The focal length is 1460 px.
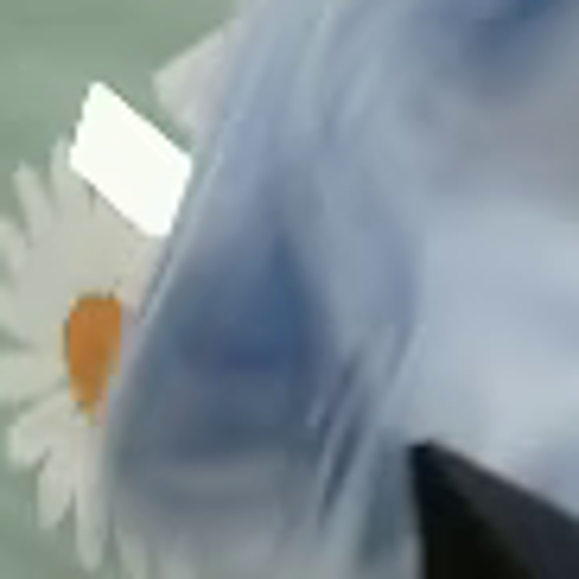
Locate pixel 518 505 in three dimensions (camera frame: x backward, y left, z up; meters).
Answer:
(-0.177, -0.026, -0.025)

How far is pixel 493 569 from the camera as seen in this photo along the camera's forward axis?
0.560 feet

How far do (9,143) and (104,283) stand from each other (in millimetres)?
53

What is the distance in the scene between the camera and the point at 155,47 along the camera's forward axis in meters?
0.351

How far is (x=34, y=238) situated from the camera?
0.403 m

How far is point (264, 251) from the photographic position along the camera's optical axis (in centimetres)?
32.7

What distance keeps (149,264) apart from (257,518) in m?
0.068

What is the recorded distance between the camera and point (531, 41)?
10.72 inches

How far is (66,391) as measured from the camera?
0.406m

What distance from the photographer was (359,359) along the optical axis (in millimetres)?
317

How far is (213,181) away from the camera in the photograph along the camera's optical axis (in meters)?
0.331

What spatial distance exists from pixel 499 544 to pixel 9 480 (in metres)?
0.291

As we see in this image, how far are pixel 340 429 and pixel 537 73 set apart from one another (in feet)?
0.313

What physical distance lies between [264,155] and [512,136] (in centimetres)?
6.2

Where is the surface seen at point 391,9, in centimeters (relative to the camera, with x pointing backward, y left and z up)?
(-29.0, -2.0, 5.5)

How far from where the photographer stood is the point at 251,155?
0.322m

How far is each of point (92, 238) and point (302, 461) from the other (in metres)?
0.088

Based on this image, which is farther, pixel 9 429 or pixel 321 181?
pixel 9 429

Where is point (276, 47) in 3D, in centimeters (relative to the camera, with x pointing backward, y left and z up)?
(-31.2, 0.3, 5.2)
